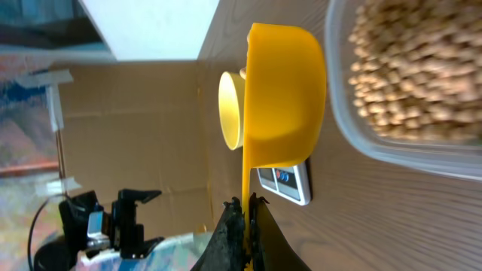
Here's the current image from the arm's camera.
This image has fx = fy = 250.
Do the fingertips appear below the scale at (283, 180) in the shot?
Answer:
Yes.
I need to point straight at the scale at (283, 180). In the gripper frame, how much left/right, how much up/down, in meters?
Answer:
The alignment correction needed for the scale at (283, 180) in the tool frame is 0.067 m right and 0.146 m down.
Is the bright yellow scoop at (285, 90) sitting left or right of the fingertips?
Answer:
Should be right.
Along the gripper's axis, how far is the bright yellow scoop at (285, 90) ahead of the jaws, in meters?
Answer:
0.016 m or so.
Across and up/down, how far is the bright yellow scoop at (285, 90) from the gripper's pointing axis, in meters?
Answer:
The gripper should go 0.017 m right and 0.048 m up.
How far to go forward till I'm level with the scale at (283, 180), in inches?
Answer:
About 9.3 in, forward only.
